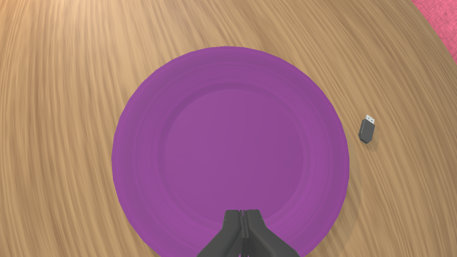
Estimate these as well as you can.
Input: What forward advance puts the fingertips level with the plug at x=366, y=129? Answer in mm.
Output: About 144 millimeters
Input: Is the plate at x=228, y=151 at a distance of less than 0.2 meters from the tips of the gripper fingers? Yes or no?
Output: Yes
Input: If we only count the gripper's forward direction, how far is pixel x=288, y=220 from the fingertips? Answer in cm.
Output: About 7.6 centimeters
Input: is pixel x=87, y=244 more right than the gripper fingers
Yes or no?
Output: No
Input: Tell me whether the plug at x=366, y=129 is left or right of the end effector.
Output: Right
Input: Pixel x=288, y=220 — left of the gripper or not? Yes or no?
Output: No
